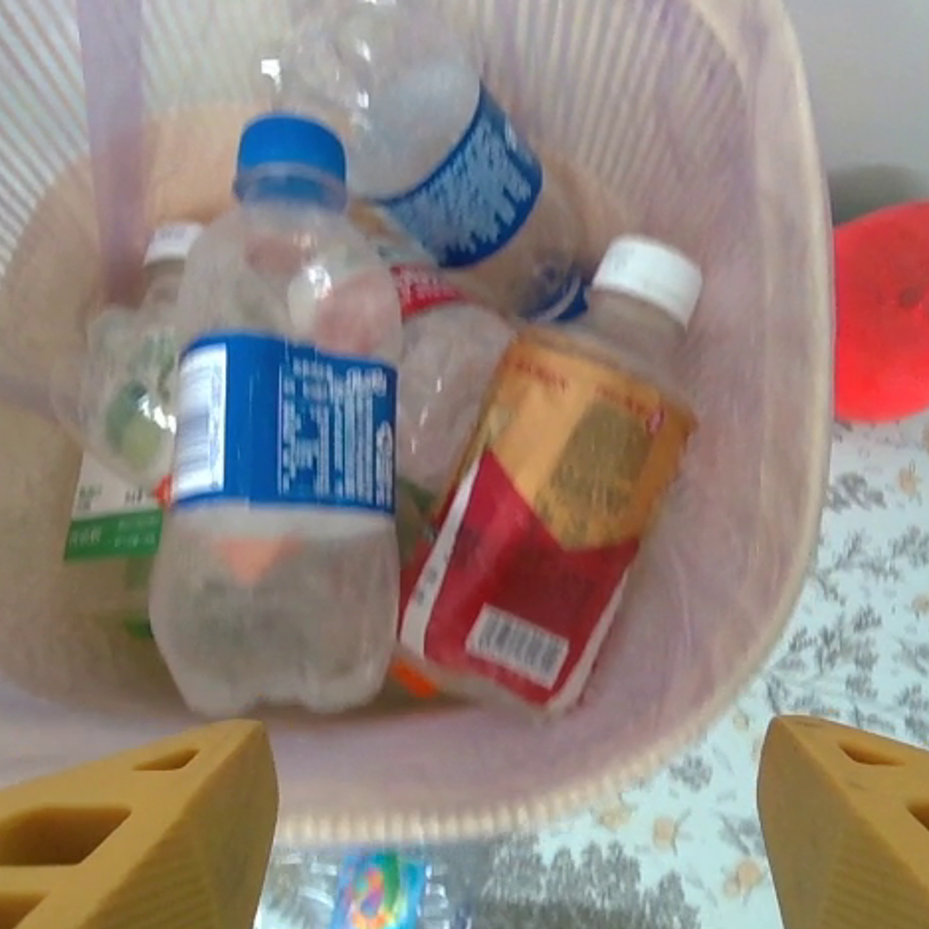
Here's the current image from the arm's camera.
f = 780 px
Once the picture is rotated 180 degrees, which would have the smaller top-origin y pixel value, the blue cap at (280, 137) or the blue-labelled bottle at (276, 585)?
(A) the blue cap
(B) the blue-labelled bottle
B
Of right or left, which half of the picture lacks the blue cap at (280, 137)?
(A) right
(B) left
A
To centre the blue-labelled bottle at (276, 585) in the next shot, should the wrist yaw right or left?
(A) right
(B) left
B
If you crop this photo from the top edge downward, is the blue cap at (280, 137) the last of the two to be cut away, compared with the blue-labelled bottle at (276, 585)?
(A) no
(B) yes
A
